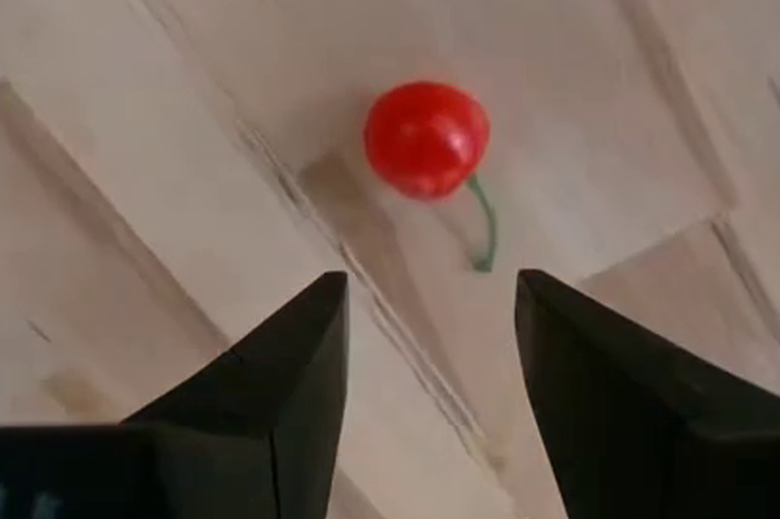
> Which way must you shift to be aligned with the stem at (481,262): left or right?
I'd say right.
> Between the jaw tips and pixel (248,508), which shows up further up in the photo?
In the photo, the jaw tips appear further up.
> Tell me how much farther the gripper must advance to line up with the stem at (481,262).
4.5 cm ahead.
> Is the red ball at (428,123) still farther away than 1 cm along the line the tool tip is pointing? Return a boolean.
True
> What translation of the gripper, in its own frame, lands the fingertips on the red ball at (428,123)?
It's 0.1 cm to the left, 2.5 cm up and 2.6 cm forward.
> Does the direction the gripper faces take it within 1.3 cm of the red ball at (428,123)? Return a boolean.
False
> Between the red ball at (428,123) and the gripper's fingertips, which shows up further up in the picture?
In the picture, the red ball at (428,123) appears further up.
